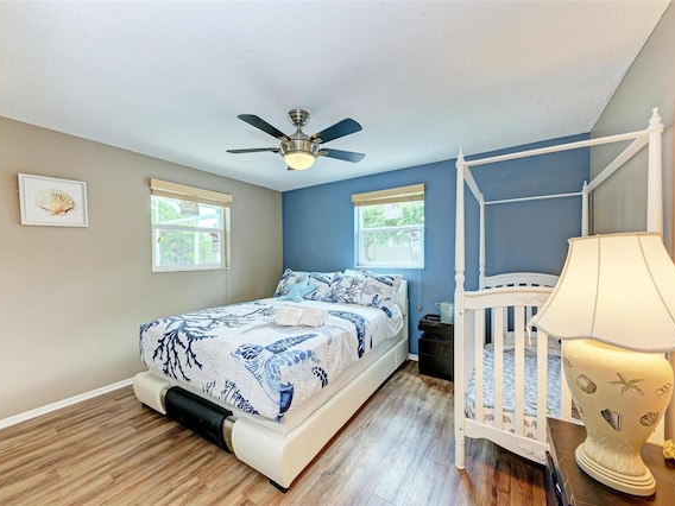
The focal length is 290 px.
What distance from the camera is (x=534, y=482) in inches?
65.5

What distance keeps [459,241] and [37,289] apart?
336 centimetres

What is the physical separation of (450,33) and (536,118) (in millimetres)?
1410

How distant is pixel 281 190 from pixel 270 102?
2.72 meters

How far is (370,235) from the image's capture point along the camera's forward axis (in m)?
3.95

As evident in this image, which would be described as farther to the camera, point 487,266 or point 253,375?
point 487,266

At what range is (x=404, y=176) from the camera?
3.62 metres

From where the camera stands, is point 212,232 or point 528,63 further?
point 212,232

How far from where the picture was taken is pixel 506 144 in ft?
9.53

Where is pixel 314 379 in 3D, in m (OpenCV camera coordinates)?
(-0.15, 0.80, 1.80)

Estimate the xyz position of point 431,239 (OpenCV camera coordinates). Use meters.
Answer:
(1.12, -0.16, 3.44)

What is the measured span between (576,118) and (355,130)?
191 centimetres

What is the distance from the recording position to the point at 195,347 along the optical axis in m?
2.00

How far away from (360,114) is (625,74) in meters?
1.63

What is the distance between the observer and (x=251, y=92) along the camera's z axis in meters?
1.89

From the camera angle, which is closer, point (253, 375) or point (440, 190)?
point (253, 375)

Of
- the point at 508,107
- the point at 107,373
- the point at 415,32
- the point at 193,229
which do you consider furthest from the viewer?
the point at 193,229

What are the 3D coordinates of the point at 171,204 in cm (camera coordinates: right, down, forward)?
(-197, -57, 336)

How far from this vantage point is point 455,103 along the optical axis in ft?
6.98

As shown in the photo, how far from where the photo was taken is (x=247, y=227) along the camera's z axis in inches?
165

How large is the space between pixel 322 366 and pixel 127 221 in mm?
2563

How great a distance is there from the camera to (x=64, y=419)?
2.28 m

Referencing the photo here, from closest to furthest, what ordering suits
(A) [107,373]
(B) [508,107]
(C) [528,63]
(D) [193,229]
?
(C) [528,63] < (B) [508,107] < (A) [107,373] < (D) [193,229]
